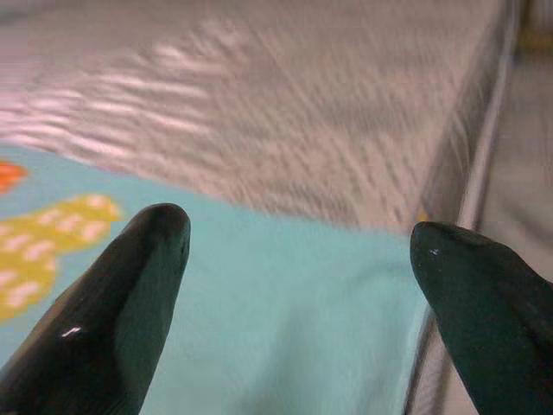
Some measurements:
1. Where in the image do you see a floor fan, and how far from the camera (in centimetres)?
I can't spot any floor fan.
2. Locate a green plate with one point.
I can't find the green plate in this picture.
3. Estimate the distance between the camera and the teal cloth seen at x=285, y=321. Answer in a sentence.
The camera sees the teal cloth seen at x=285, y=321 at a depth of 19.0 cm.
